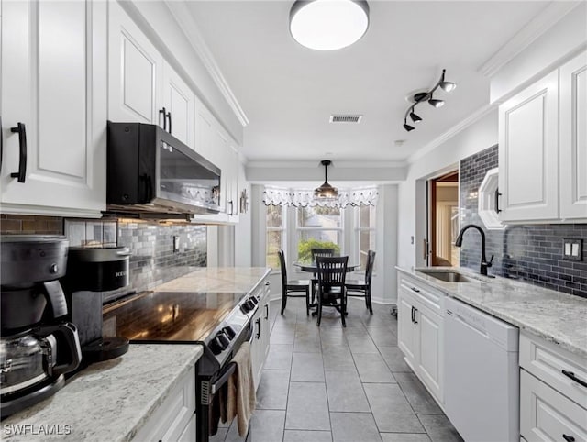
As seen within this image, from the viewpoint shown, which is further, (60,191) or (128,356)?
(128,356)

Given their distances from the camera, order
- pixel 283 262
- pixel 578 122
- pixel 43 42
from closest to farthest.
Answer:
pixel 43 42 → pixel 578 122 → pixel 283 262

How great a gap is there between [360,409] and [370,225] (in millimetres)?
4149

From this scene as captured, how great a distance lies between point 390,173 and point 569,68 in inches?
146

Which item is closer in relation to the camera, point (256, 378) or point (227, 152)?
point (256, 378)

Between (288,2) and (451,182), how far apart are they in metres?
4.52

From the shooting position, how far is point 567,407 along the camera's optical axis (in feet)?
3.80

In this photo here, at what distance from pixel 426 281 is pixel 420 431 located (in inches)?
39.7

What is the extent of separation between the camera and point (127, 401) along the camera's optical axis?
817 mm

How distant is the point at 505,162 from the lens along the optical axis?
2.13m

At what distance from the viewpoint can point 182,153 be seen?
53.4 inches

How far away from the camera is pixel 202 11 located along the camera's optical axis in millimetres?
1673

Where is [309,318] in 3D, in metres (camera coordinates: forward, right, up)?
(4.68, 0.24, -1.46)

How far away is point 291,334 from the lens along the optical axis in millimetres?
3992

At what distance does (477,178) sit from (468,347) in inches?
76.3

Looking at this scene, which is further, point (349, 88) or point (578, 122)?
point (349, 88)

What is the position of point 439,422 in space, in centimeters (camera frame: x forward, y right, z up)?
(219, 102, -140)

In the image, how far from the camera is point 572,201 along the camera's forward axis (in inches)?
63.2

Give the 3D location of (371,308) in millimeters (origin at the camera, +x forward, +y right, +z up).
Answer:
(5074, 1268, -1416)

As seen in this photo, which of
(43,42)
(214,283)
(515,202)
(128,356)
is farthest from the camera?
(214,283)

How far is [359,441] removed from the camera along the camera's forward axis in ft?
6.57

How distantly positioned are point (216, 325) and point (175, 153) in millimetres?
789

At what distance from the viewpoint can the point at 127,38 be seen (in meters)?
1.25
